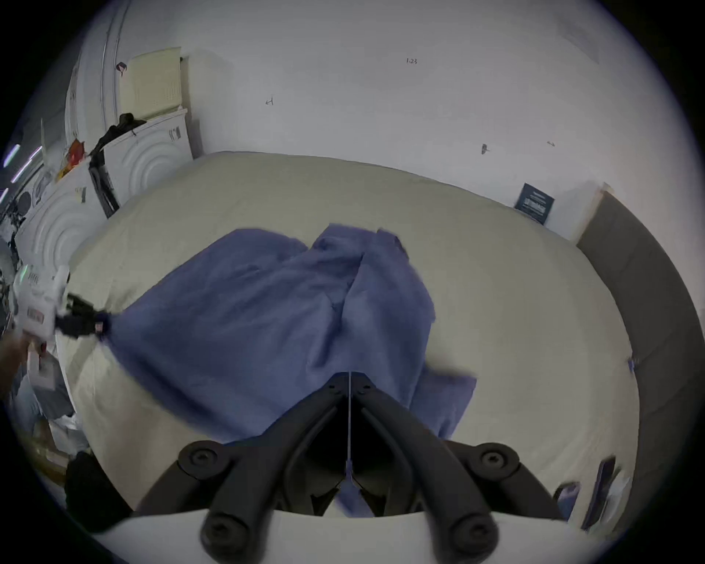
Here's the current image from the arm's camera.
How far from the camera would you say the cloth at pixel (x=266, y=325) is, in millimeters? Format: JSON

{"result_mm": 239}

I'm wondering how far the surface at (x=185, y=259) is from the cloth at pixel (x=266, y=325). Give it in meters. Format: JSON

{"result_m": 0.252}

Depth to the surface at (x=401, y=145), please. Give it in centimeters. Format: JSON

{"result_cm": 71.5}

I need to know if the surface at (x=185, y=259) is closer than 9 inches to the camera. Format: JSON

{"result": false}

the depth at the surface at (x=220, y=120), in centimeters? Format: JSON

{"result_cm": 81.0}

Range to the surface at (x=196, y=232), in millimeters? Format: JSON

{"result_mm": 378}

